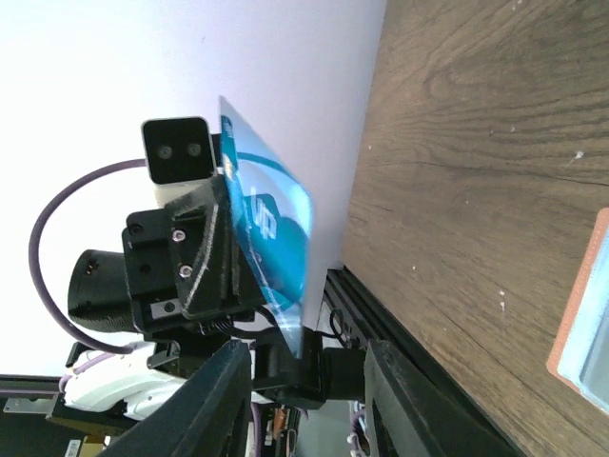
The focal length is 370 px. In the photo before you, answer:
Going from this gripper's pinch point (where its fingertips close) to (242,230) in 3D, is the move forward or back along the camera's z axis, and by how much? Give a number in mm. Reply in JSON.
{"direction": "forward", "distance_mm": 42}

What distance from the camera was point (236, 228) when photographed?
14.8cm

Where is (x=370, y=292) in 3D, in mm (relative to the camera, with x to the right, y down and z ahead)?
(99, 94, 541)

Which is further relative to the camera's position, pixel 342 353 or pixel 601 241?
pixel 342 353

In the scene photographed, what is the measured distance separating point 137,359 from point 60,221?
0.414 meters

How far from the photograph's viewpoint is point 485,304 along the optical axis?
298mm

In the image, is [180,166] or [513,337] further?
[513,337]

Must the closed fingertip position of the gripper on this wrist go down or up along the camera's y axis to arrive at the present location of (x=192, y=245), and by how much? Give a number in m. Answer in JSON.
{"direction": "up", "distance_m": 0.025}

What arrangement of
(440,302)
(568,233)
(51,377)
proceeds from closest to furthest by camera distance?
(568,233) < (440,302) < (51,377)

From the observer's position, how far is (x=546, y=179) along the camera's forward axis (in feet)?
0.831

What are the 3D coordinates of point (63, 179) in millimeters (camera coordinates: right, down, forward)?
(-423, -87, 650)

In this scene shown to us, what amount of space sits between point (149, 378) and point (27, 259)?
1.446 ft

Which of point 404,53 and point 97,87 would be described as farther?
point 97,87

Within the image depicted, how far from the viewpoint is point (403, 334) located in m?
0.421

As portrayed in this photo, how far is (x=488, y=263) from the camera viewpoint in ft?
0.984

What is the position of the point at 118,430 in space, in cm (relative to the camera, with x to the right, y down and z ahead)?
(-23.3, 25.6, 46.4)

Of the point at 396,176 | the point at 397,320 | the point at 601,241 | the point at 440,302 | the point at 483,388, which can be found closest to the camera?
the point at 601,241

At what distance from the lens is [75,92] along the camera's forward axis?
0.626 m

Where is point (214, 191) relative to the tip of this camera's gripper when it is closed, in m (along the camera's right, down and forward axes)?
(-0.038, -0.050, 0.060)

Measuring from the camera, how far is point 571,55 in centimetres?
24.7

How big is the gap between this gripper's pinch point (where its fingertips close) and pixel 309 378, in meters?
0.348

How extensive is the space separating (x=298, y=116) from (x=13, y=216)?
0.539 metres

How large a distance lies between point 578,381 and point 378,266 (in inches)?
12.50

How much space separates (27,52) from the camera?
0.604m

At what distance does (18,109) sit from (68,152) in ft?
0.323

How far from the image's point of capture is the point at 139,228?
0.713 feet
